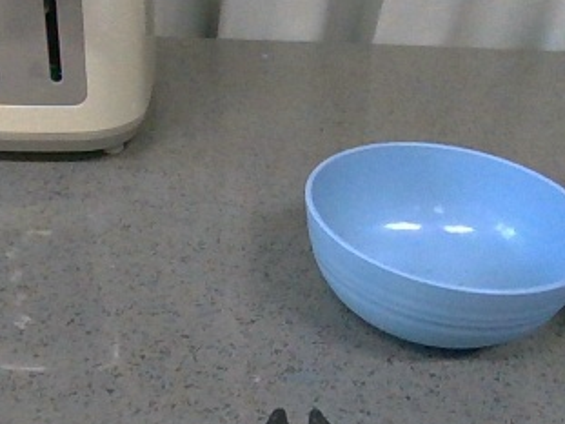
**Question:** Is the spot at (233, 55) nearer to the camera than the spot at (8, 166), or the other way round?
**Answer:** The spot at (8, 166).

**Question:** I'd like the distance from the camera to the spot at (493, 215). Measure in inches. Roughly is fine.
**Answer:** ~16 inches.

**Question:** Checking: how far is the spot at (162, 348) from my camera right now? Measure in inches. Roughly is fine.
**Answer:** ~13 inches.

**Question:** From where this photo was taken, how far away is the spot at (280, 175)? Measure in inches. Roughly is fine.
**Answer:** ~19 inches.

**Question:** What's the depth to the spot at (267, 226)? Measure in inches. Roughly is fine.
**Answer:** ~17 inches.

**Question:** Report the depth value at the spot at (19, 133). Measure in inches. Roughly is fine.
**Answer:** ~17 inches.

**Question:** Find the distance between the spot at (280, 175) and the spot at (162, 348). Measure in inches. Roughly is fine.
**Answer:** ~7 inches.

